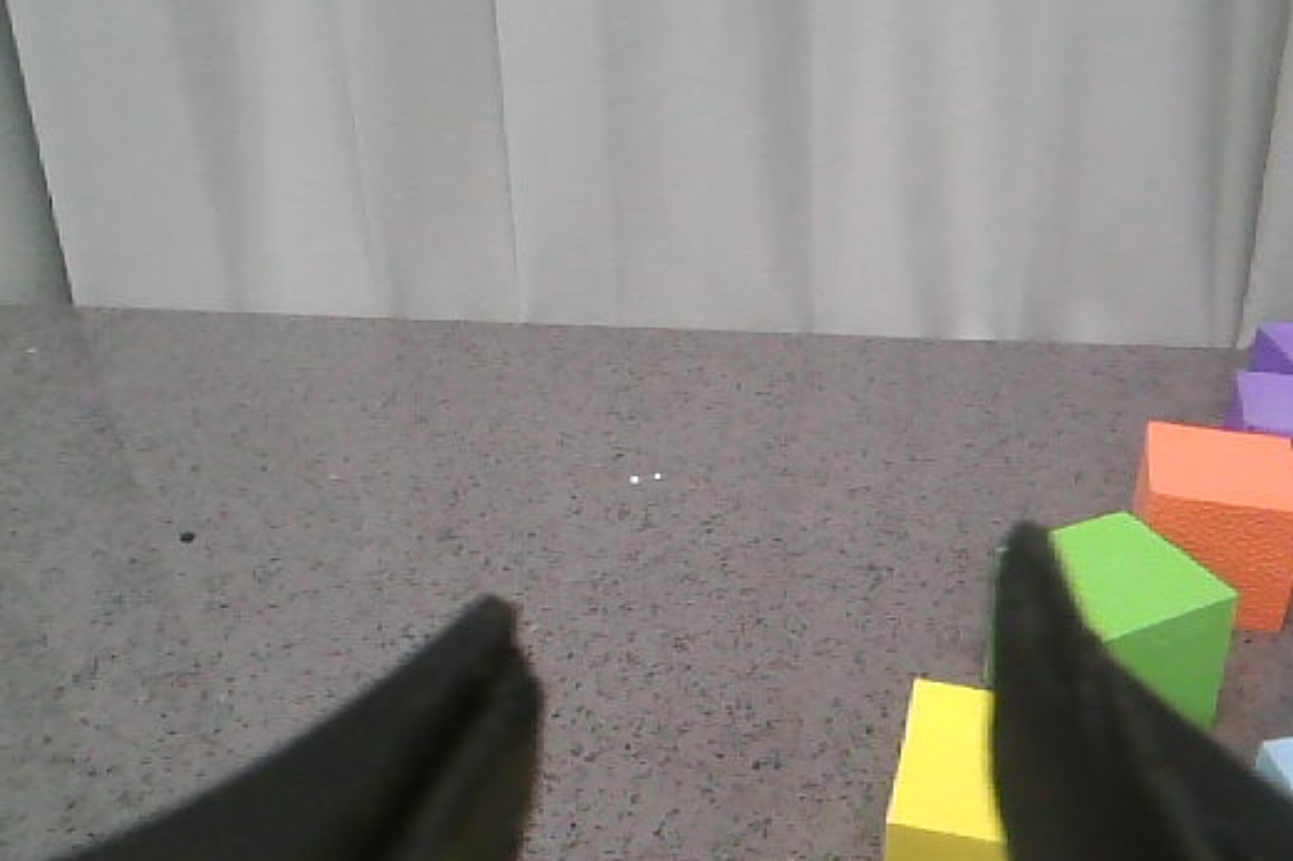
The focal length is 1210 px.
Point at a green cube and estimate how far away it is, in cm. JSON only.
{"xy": [1160, 609], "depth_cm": 41.5}
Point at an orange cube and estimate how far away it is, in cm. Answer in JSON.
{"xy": [1224, 495], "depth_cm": 48.5}
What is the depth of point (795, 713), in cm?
45.9
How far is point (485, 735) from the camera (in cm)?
9.7
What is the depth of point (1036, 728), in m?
0.103
